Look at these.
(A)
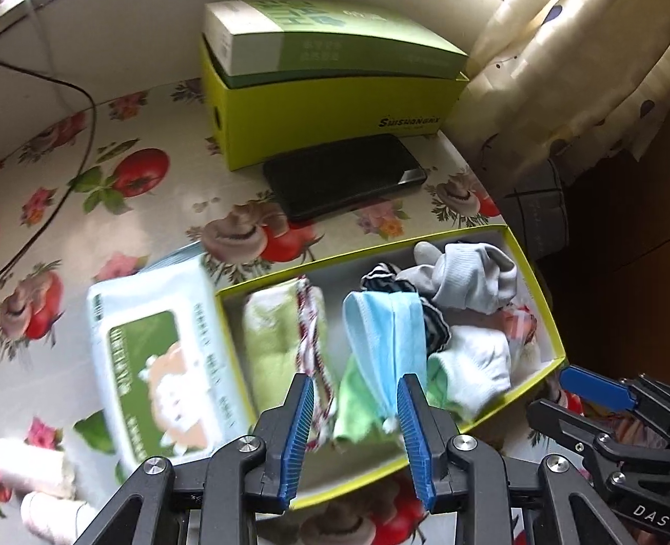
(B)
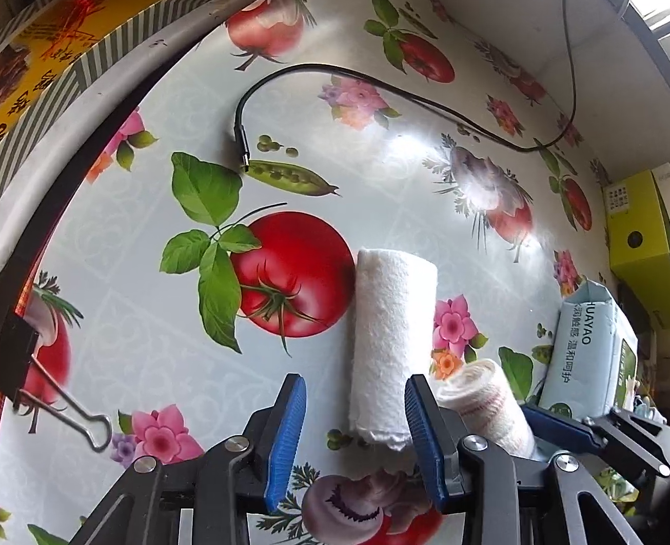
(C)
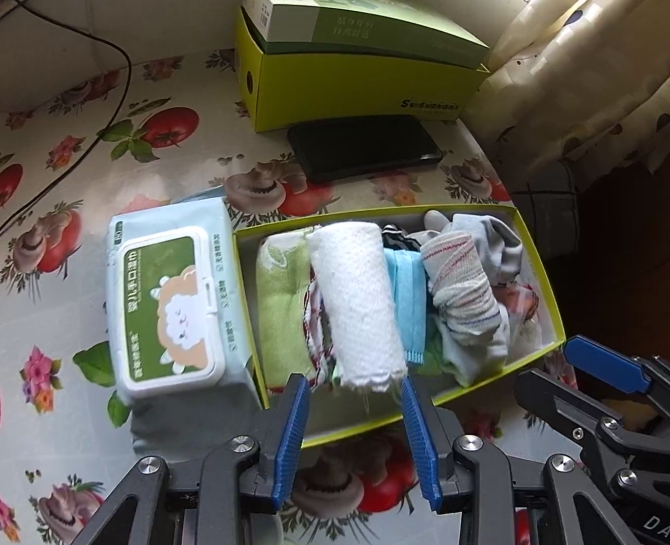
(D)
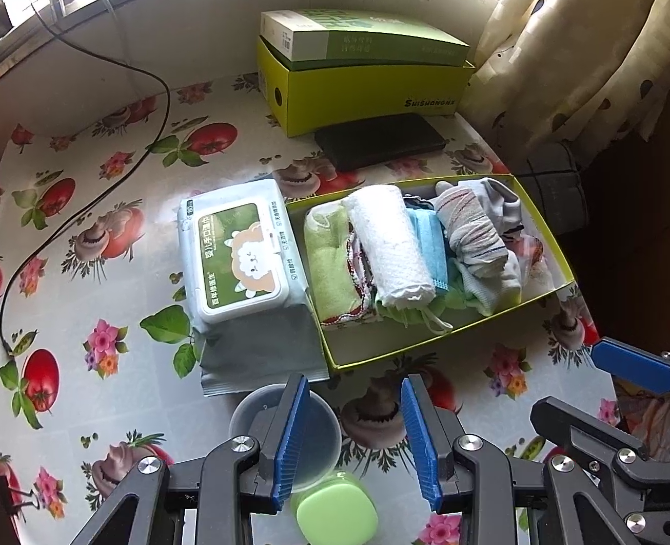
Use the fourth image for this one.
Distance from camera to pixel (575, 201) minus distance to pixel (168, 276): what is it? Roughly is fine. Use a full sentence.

The camera's distance to pixel (575, 201) is greater than its distance to pixel (168, 276) by 13 in.

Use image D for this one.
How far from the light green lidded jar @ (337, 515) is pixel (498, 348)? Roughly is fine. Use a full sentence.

The segment joining pixel (498, 348) and the light green lidded jar @ (337, 515) has a length of 8 in.

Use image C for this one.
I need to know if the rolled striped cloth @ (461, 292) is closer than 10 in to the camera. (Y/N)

Y.

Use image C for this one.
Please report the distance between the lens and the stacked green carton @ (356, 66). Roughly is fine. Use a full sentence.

Relative to the camera, the stacked green carton @ (356, 66) sits at a depth of 10 in.

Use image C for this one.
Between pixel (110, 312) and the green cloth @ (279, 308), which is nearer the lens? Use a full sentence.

In the comparison between the green cloth @ (279, 308) and pixel (110, 312), the closer to the camera is pixel (110, 312).

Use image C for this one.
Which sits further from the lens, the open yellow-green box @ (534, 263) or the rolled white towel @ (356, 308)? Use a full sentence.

For the rolled white towel @ (356, 308) versus the open yellow-green box @ (534, 263), the deeper object is the open yellow-green box.

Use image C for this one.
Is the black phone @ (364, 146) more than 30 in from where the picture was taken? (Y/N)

N.

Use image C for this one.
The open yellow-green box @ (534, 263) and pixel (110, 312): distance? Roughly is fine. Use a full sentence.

Measured point to point, the open yellow-green box @ (534, 263) and pixel (110, 312) are 14 in apart.

